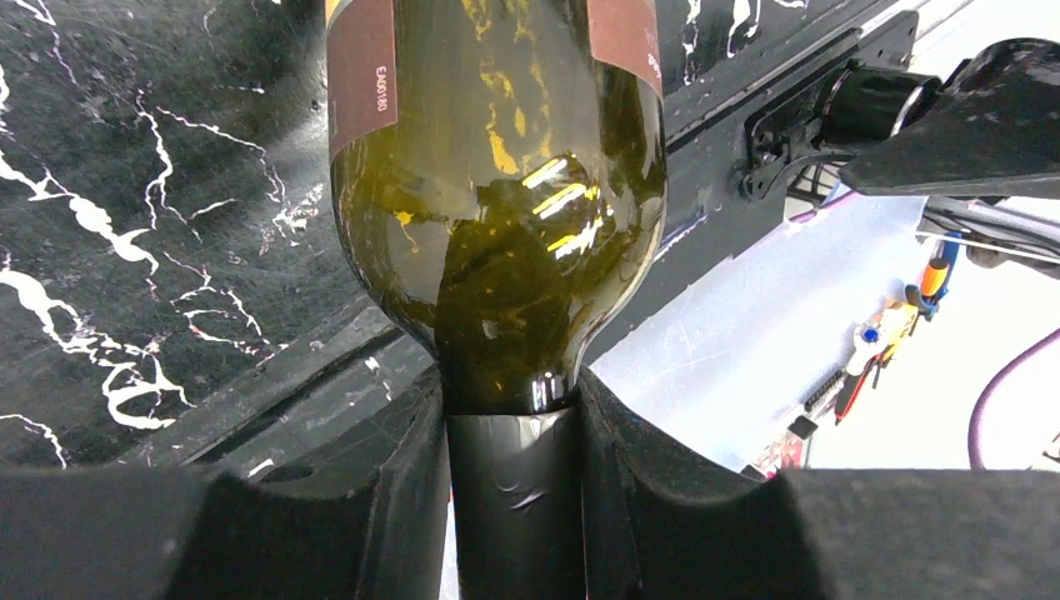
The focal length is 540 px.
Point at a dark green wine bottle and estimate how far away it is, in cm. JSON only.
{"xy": [498, 155], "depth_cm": 9.1}
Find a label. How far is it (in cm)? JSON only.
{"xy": [363, 56], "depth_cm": 9.6}
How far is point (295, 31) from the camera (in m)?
0.198
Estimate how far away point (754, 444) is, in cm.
68.5
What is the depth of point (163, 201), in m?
0.198
